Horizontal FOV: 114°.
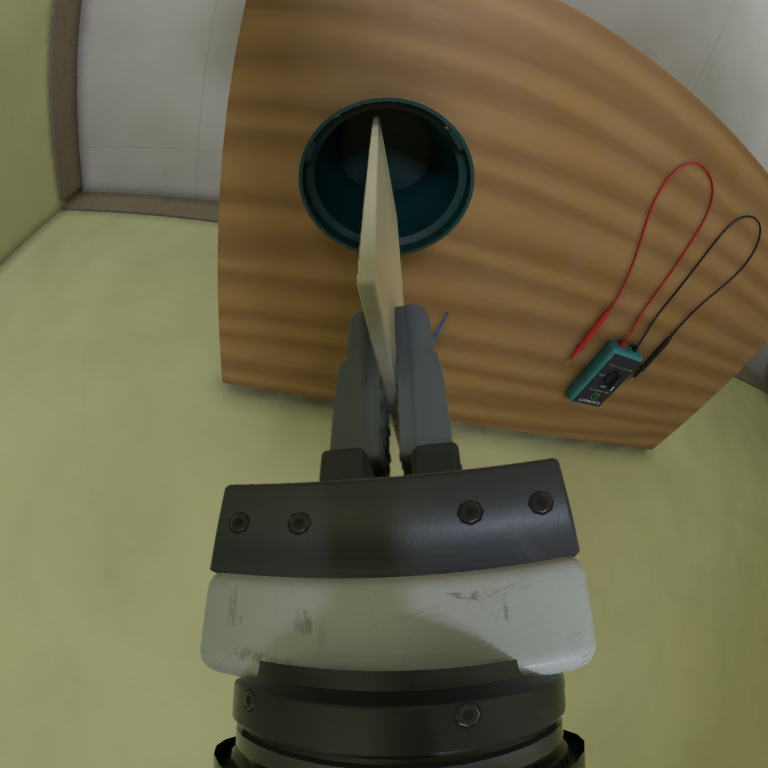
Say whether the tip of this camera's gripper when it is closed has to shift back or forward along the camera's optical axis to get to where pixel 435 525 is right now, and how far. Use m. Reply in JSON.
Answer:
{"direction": "back", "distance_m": 0.065}

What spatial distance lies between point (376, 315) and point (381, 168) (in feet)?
0.356

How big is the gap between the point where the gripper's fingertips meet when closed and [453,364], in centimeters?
40.2

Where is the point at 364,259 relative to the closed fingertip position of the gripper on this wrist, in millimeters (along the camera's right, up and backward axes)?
(-7, 9, 44)

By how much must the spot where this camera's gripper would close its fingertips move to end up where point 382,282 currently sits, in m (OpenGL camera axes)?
(-0.003, 0.006, 0.034)

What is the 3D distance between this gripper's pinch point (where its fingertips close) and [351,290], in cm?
31.3

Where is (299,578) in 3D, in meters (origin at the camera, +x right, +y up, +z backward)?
(-0.015, -0.034, -0.061)

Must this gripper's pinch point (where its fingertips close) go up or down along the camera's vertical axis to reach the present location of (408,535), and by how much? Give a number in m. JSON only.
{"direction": "down", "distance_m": 0.046}

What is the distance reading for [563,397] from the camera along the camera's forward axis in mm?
577

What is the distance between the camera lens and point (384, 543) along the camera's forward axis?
0.206 feet

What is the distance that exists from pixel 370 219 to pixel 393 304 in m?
0.033

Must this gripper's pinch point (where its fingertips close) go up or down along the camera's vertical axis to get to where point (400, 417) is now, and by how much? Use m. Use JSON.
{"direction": "down", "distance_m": 0.028}

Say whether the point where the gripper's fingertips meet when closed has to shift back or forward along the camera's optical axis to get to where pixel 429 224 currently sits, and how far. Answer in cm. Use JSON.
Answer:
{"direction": "forward", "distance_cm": 12.8}

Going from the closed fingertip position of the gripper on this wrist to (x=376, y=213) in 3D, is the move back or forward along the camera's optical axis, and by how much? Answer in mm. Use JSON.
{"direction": "back", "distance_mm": 26}

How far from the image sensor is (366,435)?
91mm

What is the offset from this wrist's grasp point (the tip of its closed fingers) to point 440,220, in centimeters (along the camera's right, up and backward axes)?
(3.7, 9.5, -12.3)

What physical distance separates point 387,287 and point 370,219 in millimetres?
20

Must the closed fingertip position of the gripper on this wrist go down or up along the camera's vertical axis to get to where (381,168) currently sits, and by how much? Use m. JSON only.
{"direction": "up", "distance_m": 0.078}

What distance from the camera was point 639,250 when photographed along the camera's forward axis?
36.7cm

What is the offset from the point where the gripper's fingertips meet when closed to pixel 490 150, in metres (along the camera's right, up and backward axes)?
(0.096, 0.196, -0.171)
